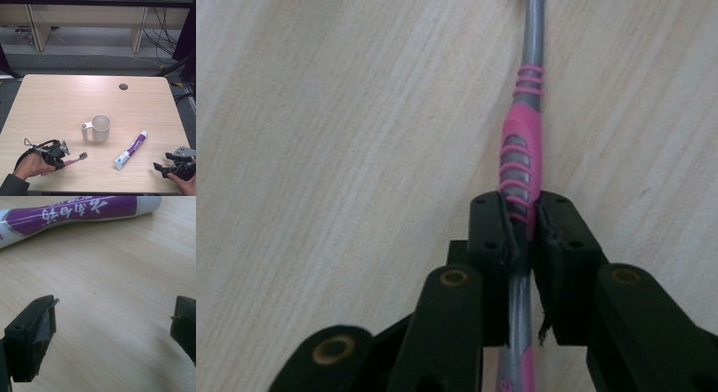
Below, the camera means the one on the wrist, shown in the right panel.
[request] Is the pink-and-grey toothbrush at pixel (521,156) nearer the camera than the spot at (508,30) is?
[reply] Yes.
[request] Calculate the distance from the pink-and-grey toothbrush at pixel (521,156) to the spot at (364,190). (Unit: cm)
[reply] 5.2 cm.
[request] distance from camera to the spot at (407,69) (cm)?
[reply] 11.0 cm.
[request] What is the depth value of the spot at (319,224) (cm)?
[reply] 11.4 cm.
[request] Find the distance between the spot at (654,48) and the camera. (Unit: cm)
[reply] 10.4 cm.
